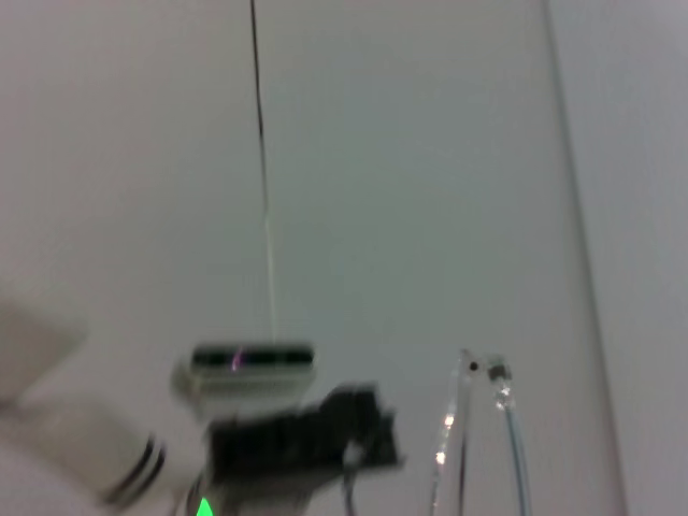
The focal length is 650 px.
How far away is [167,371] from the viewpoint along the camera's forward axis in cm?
62.9

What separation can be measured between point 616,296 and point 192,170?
468 mm

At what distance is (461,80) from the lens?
76.3 cm

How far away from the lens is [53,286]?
0.62m

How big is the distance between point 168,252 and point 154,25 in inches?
9.64

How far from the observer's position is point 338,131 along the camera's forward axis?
711 mm

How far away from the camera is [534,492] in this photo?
69.2 cm

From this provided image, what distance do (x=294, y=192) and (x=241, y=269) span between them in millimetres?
99

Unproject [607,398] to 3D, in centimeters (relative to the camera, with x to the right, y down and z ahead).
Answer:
(28.4, 15.4, 72.8)

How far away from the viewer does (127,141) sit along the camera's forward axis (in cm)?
65.5

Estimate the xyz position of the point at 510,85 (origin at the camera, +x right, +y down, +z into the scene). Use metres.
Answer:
(0.188, -0.207, 0.778)

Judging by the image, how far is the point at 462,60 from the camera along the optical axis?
0.77 meters

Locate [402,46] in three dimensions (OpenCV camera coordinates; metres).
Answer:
(0.059, -0.246, 0.754)

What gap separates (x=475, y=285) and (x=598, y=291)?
0.475 feet

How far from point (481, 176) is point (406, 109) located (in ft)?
0.38

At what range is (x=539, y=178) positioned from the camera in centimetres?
76.1

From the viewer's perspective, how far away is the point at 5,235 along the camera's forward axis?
2.015 feet

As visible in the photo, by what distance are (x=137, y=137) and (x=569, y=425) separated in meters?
0.55
